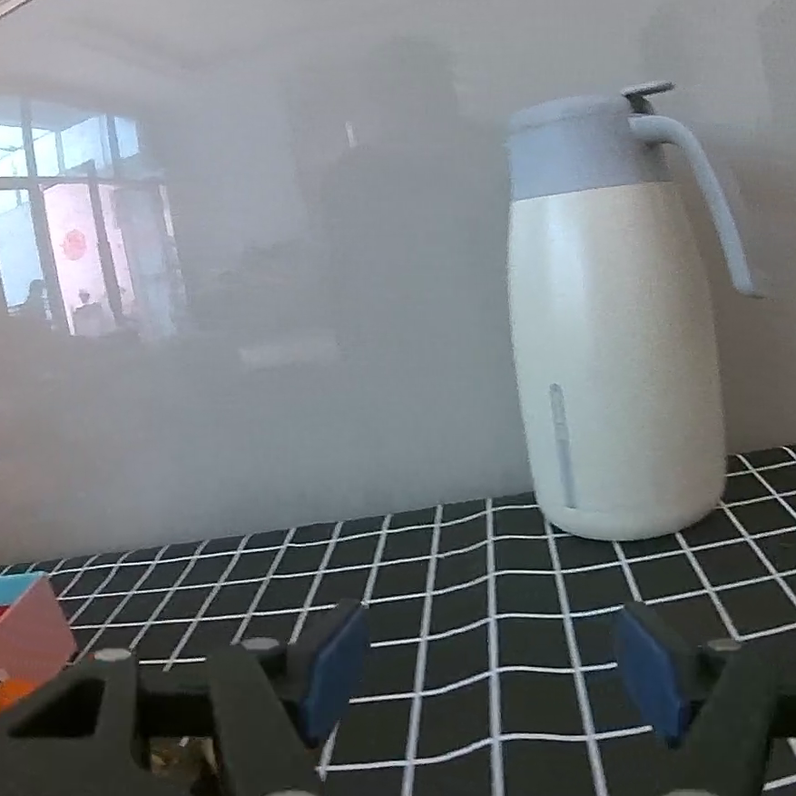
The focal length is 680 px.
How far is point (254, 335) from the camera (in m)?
0.507
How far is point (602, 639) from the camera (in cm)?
32.6
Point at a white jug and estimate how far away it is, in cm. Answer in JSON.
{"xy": [607, 280], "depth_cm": 36.6}
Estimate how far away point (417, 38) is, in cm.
43.8
